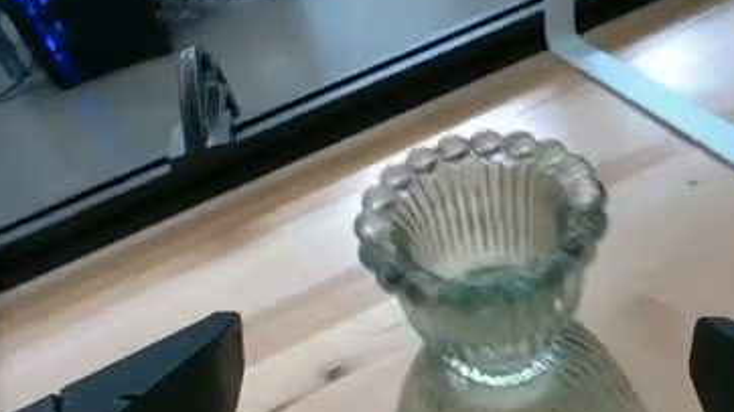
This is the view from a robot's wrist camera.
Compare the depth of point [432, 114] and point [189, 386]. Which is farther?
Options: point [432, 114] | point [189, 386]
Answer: point [432, 114]
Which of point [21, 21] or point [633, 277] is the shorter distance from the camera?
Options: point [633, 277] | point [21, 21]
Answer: point [633, 277]
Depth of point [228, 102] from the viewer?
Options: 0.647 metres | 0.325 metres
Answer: 0.325 metres
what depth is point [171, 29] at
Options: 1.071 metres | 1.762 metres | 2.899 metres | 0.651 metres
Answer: 2.899 metres
